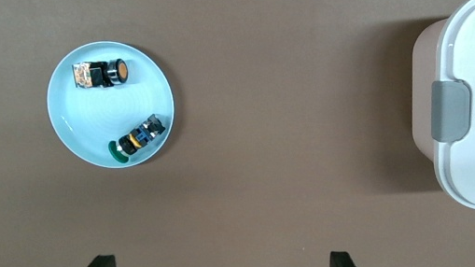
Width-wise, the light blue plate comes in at 0.184 m.
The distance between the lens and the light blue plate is 0.540 m.
